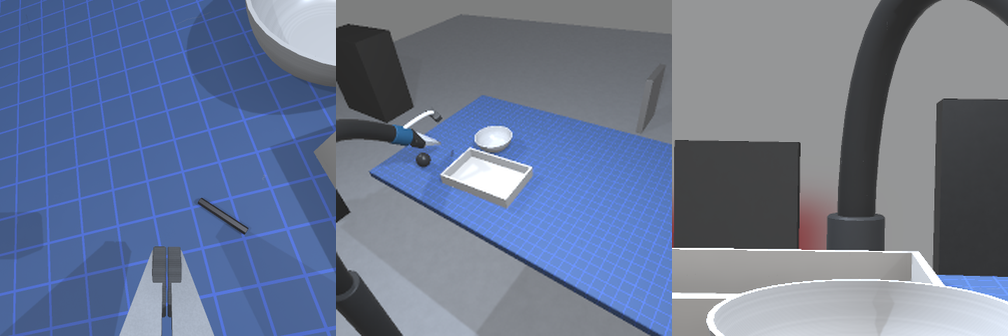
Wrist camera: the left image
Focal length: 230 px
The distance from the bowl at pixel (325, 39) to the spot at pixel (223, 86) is 9.3 cm.
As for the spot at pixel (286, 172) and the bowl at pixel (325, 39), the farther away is the bowl at pixel (325, 39).
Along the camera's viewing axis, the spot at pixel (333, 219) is 16.0 cm out.
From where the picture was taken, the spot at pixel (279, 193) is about 17.1 cm away.
